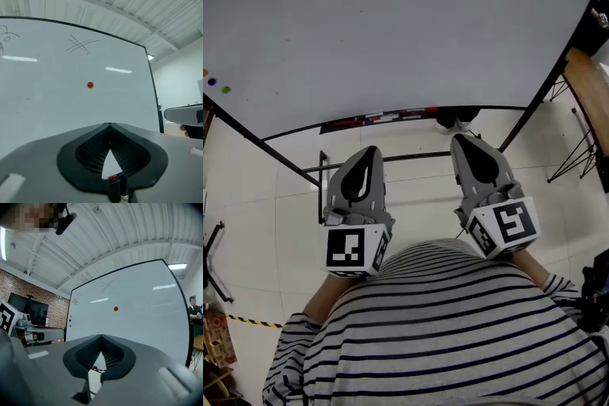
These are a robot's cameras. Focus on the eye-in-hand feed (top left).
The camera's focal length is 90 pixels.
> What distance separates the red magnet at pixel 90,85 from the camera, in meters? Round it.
0.45 meters
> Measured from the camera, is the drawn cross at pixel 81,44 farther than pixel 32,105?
yes
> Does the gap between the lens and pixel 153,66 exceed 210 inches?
no
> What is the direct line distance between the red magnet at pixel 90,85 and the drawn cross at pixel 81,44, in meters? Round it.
0.25 meters
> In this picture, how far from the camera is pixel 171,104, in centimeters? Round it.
281 centimeters
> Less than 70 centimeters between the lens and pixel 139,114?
yes
